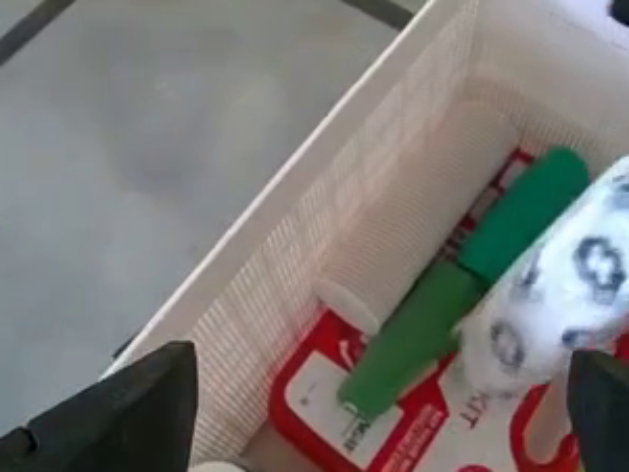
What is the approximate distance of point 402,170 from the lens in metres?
0.408

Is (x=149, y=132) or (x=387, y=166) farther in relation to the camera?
(x=149, y=132)

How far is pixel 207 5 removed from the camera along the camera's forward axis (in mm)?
1823

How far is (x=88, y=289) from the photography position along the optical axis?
1469 millimetres

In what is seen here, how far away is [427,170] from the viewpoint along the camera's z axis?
16.14 inches

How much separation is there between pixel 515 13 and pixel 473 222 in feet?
0.410

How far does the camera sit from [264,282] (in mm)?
338

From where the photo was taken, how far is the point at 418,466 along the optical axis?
370mm

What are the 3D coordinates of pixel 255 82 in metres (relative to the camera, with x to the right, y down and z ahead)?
(-0.143, -0.378, 1.696)

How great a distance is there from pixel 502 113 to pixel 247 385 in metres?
0.232

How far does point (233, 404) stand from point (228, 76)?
1424 millimetres

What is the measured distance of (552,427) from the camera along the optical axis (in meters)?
0.393

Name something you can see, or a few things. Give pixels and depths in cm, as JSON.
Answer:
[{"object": "pack", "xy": [575, 280], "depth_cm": 28.0}]

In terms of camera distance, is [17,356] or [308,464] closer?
[308,464]

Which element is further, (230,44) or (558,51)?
(230,44)

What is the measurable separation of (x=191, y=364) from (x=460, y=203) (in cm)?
33.0

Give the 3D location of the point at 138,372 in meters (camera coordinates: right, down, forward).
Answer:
(-0.024, 0.019, 0.092)

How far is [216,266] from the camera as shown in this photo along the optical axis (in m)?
0.292
